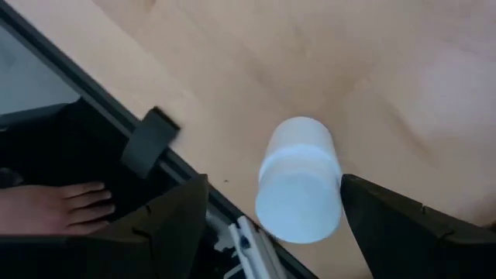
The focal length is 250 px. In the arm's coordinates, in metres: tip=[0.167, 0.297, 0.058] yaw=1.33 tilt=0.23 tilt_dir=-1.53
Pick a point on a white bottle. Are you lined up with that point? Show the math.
White bottle: pixel (298, 182)
Where the gripper would land: (273, 183)
Error right in the picture ~ 0.011 m
Error up in the picture ~ 0.003 m
Picture right, in the arm's axes = (cos(yaw), sin(yaw)) = (cos(1.33), sin(1.33)) = (0.238, 0.971)
Picture up, in the arm's axes = (-sin(yaw), cos(yaw)) = (-0.971, 0.238)
Move = error right * picture right + error up * picture up = 0.011 * (0.238, 0.971) + 0.003 * (-0.971, 0.238) = (0.000, 0.011) m
New position = tip + move = (0.167, 0.297) + (0.000, 0.011) = (0.167, 0.308) m
Distance to move = sqrt(0.000**2 + 0.011**2) = 0.011 m
Lined up (within 0.02 m)? 0.011 < 0.02, so yes
